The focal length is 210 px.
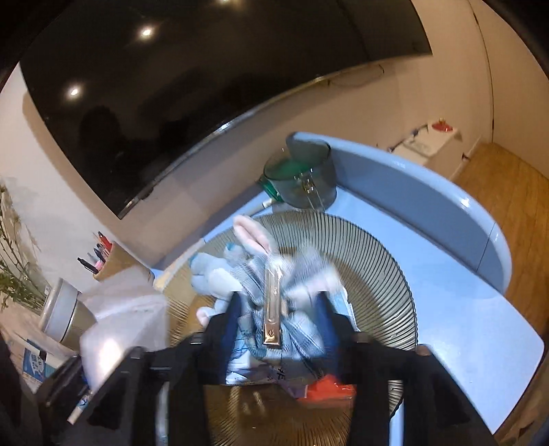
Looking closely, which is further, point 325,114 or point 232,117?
point 325,114

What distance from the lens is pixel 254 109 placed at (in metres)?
0.28

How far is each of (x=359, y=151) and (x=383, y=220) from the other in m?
0.10

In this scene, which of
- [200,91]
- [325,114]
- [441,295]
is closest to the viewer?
[441,295]

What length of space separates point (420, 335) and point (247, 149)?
0.44m

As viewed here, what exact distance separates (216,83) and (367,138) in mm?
493

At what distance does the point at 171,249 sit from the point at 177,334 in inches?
10.64

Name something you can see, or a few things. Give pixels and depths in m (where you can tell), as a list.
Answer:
- light blue plush toy (212,274): 0.233 m
- pen holder (109,260): 0.313 m
- pink ear (250,236): 0.241 m
- plate (360,246): 0.191 m
- smoky glass mug (302,182)
- gold clip (272,309)

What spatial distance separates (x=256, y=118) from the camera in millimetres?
384

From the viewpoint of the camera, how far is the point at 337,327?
3.46 inches

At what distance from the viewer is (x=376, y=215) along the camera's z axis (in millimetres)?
278

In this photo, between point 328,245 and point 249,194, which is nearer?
point 328,245

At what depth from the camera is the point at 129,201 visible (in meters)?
0.27

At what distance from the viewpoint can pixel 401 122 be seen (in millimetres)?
577

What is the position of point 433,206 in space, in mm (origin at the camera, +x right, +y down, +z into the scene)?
(176, -40, 188)

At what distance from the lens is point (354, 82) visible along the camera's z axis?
41.8 centimetres

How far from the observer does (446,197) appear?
16.3cm

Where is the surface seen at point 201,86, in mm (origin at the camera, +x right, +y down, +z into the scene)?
(-107, -222, 228)
